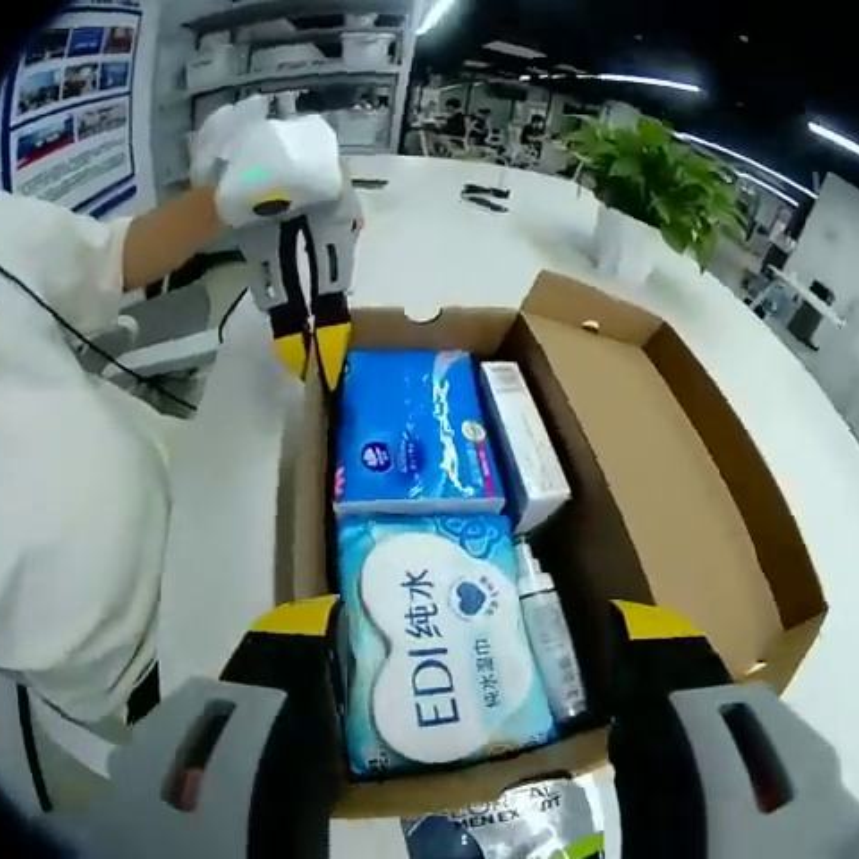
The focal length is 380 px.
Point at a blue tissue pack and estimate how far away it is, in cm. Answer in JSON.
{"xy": [416, 448], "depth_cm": 21.8}
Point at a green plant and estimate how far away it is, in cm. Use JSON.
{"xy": [650, 178], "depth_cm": 46.0}
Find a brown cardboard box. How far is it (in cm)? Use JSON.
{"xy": [677, 519], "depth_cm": 19.6}
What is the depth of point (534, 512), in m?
0.21
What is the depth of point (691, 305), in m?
0.65
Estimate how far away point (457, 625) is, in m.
0.15
